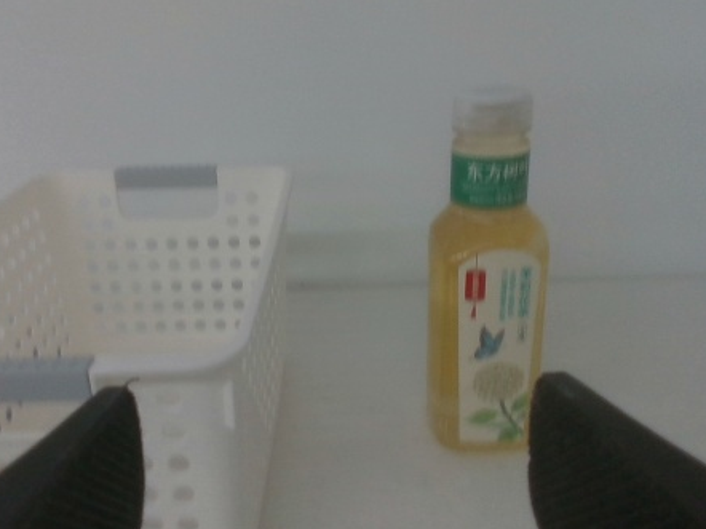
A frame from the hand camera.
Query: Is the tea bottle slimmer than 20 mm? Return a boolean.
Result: False
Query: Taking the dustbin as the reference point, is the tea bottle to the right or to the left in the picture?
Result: Right
